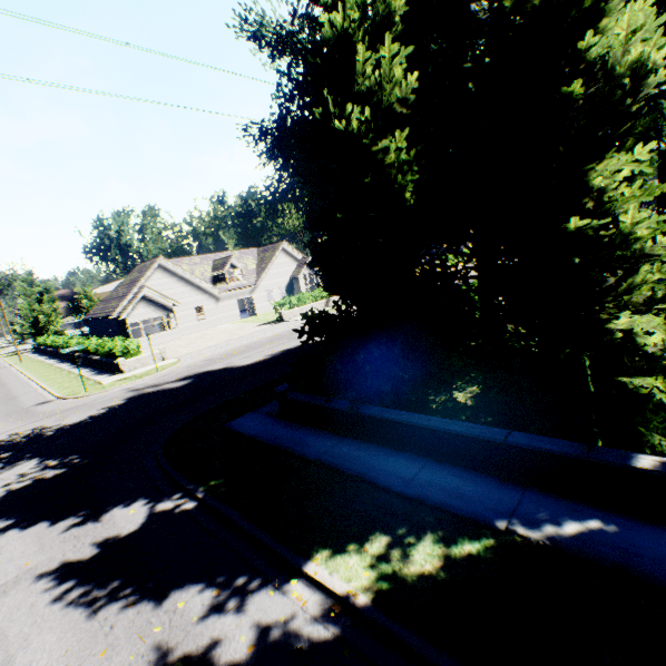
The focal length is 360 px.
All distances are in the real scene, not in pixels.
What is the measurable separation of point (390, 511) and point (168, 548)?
3.97 m

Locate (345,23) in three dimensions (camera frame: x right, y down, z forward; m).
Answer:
(0.26, -6.38, 7.22)

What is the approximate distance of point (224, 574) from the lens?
18.3 feet

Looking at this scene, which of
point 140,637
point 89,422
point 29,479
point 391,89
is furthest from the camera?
point 89,422

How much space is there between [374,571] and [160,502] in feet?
16.8

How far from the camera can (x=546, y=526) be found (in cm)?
524

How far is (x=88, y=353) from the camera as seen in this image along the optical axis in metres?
29.1

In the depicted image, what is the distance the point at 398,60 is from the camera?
683cm

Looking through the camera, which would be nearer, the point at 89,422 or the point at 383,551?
the point at 383,551

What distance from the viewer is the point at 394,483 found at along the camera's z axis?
6.77 meters

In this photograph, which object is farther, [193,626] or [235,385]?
[235,385]

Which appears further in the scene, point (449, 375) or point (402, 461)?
point (449, 375)

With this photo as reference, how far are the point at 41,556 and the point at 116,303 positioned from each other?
29153 mm

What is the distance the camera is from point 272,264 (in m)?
42.2

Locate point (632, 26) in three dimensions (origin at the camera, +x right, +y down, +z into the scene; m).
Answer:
(3.65, -3.75, 4.35)

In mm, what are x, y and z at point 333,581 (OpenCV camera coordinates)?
(2, 3409, 4966)

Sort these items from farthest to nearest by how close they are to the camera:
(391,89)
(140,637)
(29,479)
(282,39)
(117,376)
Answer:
(117,376) > (282,39) > (29,479) > (391,89) > (140,637)

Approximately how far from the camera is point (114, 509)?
308 inches

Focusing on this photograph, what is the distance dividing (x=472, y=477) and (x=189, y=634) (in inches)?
195

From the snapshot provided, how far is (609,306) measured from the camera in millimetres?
6385

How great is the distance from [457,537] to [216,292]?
35422 millimetres

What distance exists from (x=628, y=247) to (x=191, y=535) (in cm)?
862

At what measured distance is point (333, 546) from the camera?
557 centimetres
